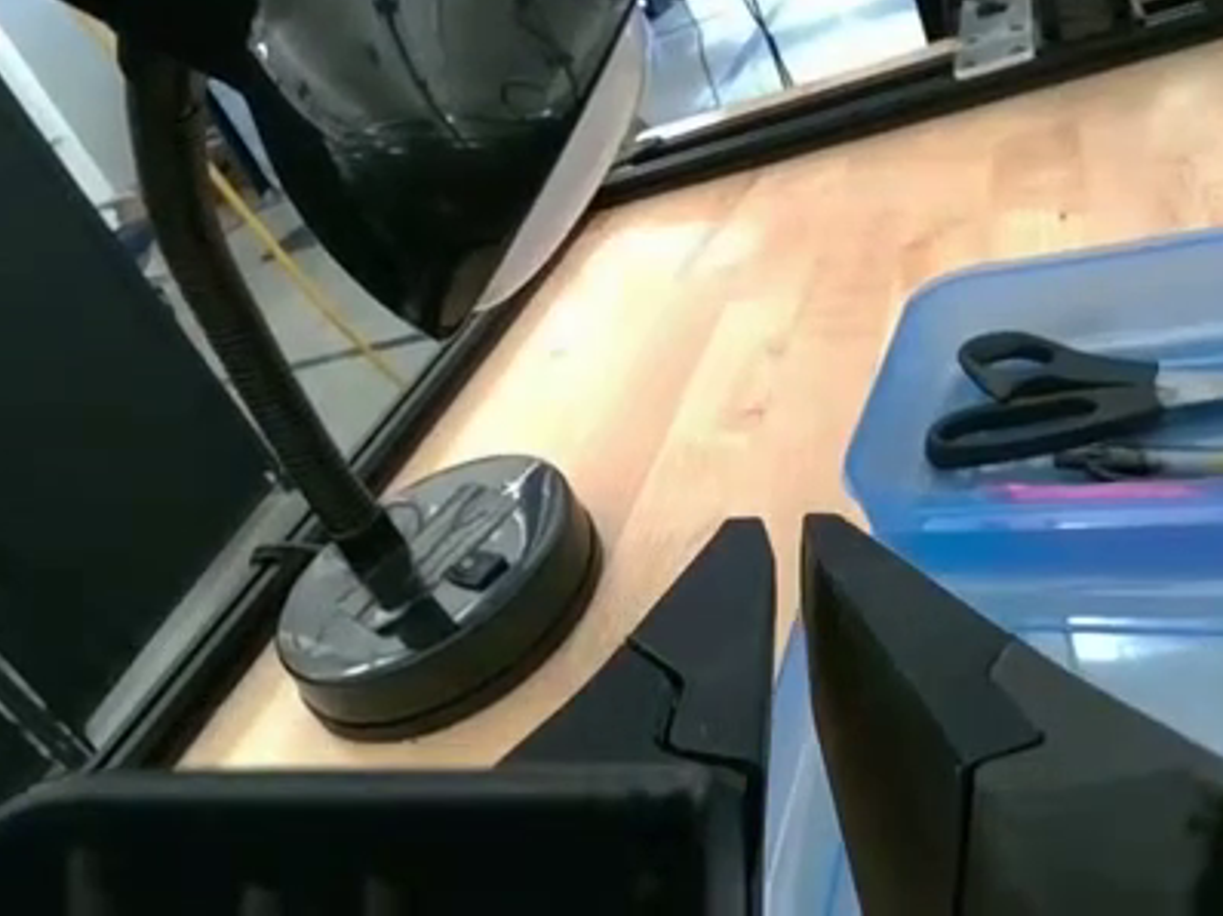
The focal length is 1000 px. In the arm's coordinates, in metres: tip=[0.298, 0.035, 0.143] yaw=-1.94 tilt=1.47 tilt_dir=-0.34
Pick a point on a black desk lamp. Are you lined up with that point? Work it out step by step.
Black desk lamp: pixel (413, 87)
Going straight down, the gripper lands: below the picture
Error right in the picture ≈ -0.064 m
Error up in the picture ≈ 0.159 m
Picture right, in the arm's axes = (cos(yaw), sin(yaw)) = (cos(-1.94), sin(-1.94)) = (-0.361, -0.933)
Picture up, in the arm's axes = (-sin(yaw), cos(yaw)) = (0.933, -0.361)
Move = error right × picture right + error up × picture up = -0.064 × (-0.361, -0.933) + 0.159 × (0.933, -0.361) = (0.171, 0.002) m
Target = tip + move = (0.298, 0.035) + (0.171, 0.002) = (0.469, 0.037) m
Distance to move = √(0.171² + 0.002²) = 0.171 m
Lined up (within 0.02 m)? 0.171 ≥ 0.02, so no
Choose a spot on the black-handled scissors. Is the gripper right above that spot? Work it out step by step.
Black-handled scissors: pixel (1135, 379)
Going straight down, the gripper lands: below the picture
Error right in the picture ≈ 0.110 m
Error up in the picture ≈ 0.224 m
Picture right, in the arm's axes = (cos(yaw), sin(yaw)) = (cos(-1.94), sin(-1.94)) = (-0.361, -0.933)
Picture up, in the arm's axes = (-sin(yaw), cos(yaw)) = (0.933, -0.361)
Move = error right × picture right + error up × picture up = 0.110 × (-0.361, -0.933) + 0.224 × (0.933, -0.361) = (0.169, -0.183) m
Target = tip + move = (0.298, 0.035) + (0.169, -0.183) = (0.467, -0.148) m
Distance to move = √(0.169² + (-0.183)²) = 0.249 m
Lined up (within 0.02 m)? 0.249 ≥ 0.02, so no
